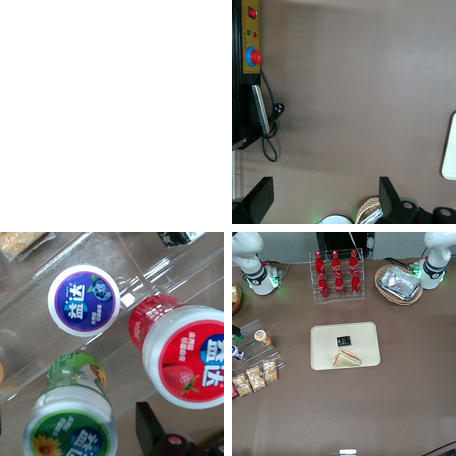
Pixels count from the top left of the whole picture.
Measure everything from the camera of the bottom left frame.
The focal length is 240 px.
end effector tip to the green gum at pixel <70, 432> distance: 25 millimeters
